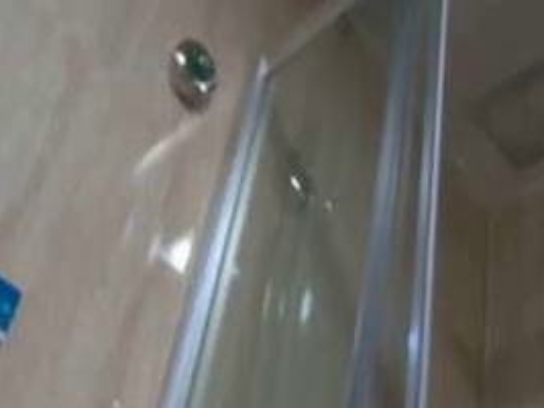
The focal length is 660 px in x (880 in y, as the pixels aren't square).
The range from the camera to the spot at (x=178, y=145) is 1.21 meters.
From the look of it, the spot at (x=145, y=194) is 1.13 meters from the camera.
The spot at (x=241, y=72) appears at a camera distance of 1.36 meters.
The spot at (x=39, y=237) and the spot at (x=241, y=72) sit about 0.50 meters from each other.
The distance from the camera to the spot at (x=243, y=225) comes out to 1.20 meters.
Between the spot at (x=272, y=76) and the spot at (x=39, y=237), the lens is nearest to the spot at (x=39, y=237).
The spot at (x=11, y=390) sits 0.92 meters from the camera.
